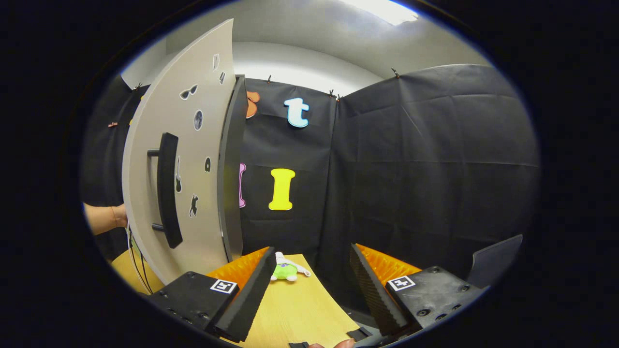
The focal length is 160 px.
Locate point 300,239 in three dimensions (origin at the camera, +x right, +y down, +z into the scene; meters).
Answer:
(-0.083, 0.581, 1.196)

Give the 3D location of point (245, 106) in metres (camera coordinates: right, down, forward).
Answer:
(-0.318, -0.395, 0.639)

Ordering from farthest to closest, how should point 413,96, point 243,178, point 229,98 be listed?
point 243,178
point 413,96
point 229,98

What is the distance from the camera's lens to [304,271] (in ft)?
2.214

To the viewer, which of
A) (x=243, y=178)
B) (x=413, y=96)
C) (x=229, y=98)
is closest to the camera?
(x=229, y=98)

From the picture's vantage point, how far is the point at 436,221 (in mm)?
502

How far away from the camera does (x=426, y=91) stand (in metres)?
0.536

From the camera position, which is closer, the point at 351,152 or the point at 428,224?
the point at 428,224

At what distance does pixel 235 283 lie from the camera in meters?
0.066

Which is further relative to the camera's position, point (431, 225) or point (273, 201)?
point (273, 201)

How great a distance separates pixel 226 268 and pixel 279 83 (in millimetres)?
1391

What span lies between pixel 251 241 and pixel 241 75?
1.178 meters

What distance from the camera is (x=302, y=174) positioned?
1.177m

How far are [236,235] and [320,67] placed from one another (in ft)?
5.911

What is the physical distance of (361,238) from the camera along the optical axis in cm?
88.6

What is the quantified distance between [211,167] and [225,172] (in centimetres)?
8.9

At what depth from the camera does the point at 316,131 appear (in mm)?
1219

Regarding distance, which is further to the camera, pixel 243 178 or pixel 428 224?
pixel 243 178

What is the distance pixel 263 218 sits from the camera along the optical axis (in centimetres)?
106.2

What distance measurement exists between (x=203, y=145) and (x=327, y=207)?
1078 mm

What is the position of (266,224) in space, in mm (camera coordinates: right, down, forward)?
(-324, 388, 1072)

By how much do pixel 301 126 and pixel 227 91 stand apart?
808mm

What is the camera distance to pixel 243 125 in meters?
0.684
